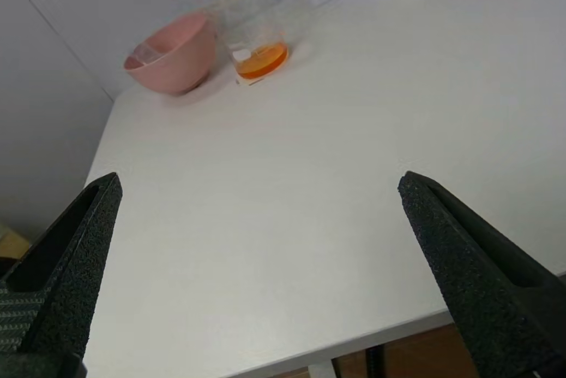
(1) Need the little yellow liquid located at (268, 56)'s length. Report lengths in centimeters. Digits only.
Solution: 7.0
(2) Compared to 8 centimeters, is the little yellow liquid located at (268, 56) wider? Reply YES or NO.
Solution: NO
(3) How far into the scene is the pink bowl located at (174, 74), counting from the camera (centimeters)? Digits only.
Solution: 49.6
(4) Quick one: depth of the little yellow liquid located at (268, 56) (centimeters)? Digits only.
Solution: 45.4
